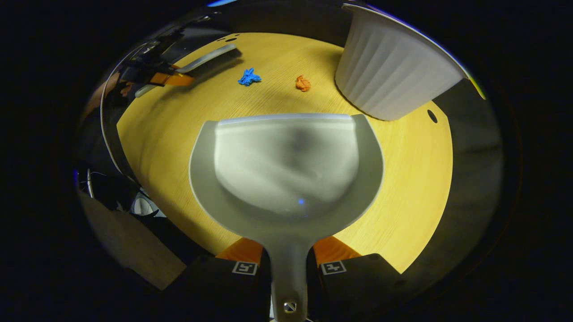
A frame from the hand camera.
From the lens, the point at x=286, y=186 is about 159 millimeters away.
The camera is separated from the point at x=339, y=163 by 160 millimeters.
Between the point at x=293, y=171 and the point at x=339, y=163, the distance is 56 millimeters.
